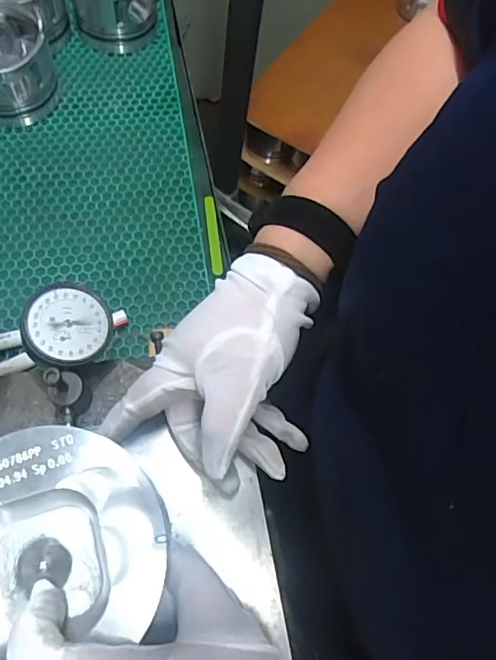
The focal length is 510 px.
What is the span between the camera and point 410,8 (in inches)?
48.70

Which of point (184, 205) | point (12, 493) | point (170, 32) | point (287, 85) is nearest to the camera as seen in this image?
point (12, 493)

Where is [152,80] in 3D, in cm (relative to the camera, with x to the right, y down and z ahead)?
(-12.2, -32.1, 62.4)

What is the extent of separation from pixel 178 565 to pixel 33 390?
15.6cm

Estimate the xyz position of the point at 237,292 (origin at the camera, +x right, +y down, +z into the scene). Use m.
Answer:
(-0.006, -0.022, 0.276)

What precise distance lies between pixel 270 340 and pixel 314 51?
43.31 inches

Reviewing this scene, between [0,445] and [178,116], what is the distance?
0.495 m

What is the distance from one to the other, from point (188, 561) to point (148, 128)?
495 millimetres

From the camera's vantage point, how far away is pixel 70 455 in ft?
0.748

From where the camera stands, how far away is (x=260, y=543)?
31.8 centimetres

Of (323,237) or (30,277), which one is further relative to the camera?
(30,277)

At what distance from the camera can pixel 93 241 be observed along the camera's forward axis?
0.524m

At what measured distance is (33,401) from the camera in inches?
13.18

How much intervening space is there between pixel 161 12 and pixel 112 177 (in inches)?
12.09

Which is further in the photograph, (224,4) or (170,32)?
(224,4)

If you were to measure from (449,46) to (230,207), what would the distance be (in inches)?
38.49

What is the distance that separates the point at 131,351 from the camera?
0.483 metres

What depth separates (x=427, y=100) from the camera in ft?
0.940

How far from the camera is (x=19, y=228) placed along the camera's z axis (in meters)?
0.518

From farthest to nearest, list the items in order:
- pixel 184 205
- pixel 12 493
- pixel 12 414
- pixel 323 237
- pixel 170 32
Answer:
pixel 170 32 → pixel 184 205 → pixel 12 414 → pixel 323 237 → pixel 12 493

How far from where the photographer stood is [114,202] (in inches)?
21.40

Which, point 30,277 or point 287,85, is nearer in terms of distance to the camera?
point 30,277

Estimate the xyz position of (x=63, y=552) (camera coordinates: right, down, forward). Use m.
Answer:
(-0.082, 0.097, 0.232)
